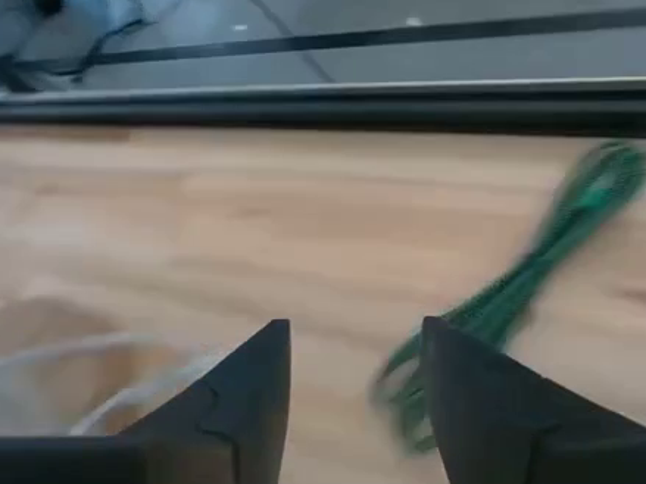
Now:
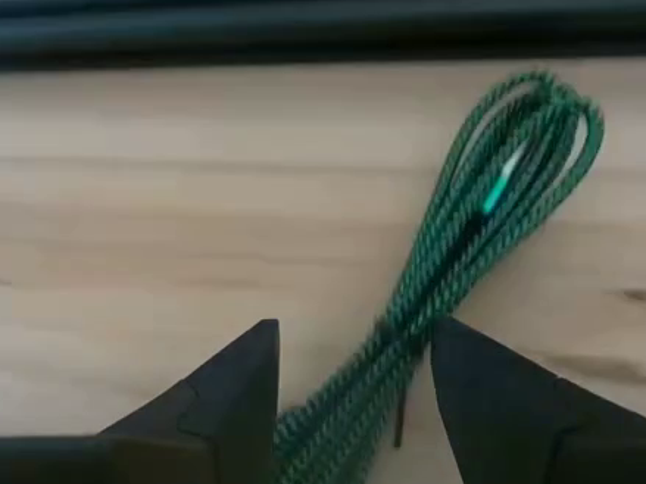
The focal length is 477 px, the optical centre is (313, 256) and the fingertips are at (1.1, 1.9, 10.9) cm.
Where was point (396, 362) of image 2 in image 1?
[525, 282]
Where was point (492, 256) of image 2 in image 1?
[584, 233]
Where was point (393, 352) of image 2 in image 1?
[524, 277]
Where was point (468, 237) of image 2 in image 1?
[571, 218]
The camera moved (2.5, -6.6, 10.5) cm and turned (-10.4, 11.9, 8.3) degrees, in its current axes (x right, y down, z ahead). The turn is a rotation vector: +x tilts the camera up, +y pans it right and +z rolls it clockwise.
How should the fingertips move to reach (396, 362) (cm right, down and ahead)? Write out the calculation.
Same point in image 1: (525, 282)
Lens distortion: small
Without the rotation = (525, 282) rotated by (10.4, -11.9, -8.3) degrees = (412, 174)
Disparity in y = 174 - 362 = -188 px
Pixels from centre = 174 - 256 = -82 px
Depth = (focal length * move down - pixels from centre * move ahead) / disparity = (477 * (-6.6) - (-82) * 10.5) / (-188) = (-3148.2 - (-861)) / (-188) = -2287.2 / (-188) = 12.2 cm
Right of the camera = (x - centre x) * depth / focal length = (396 - 313) * 12.2 / 477 = 2.1 cm
Down from the camera = (y - centre y) * depth / focal length = (362 - 256) * 12.2 / 477 = 2.7 cm
Offset = (right, down, depth) - fingertips = (2.1, 2.7, 12.2) - (1.1, 1.9, 10.9) = (1.0, 0.8, 1.3) cm
Is that point where the fingertips would close? maybe
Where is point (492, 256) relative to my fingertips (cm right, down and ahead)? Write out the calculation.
Same point in image 1: (584, 233)
Lens distortion: small
Without the rotation = (584, 233) rotated by (10.4, -11.9, -8.3) degrees = (460, 120)
Disparity in y = 120 - 256 = -136 px
Pixels from centre = 120 - 256 = -136 px
Depth = (focal length * move down - pixels from centre * move ahead) / disparity = (477 * (-6.6) - (-136) * 10.5) / (-136) = (-3148.2 - (-1428)) / (-136) = -1720.2 / (-136) = 12.6 cm
Right of the camera = (x - centre x) * depth / focal length = (492 - 313) * 12.6 / 477 = 4.7 cm
Down from the camera = (y - centre y) * depth / focal length = (256 - 256) * 12.6 / 477 = 0.0 cm
Offset = (right, down, depth) - fingertips = (4.7, 0.0, 12.6) - (1.1, 1.9, 10.9) = (3.6, -1.9, 1.7) cm
Is that point where the fingertips would close? no
